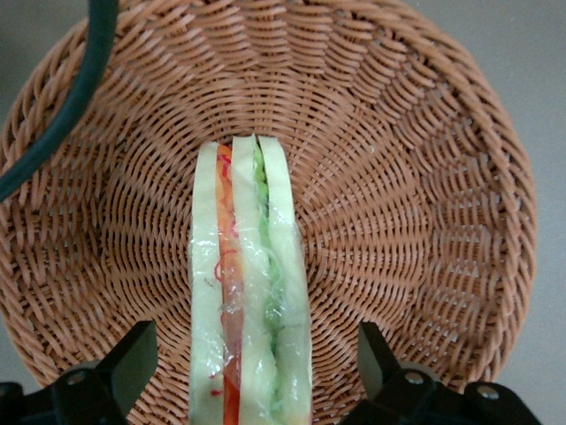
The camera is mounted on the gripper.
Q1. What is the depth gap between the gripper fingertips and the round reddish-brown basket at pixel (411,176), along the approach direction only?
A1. 6.1 centimetres.

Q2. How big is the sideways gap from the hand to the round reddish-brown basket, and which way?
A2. 9.1 centimetres to the right.

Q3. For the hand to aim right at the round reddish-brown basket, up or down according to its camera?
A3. Up.

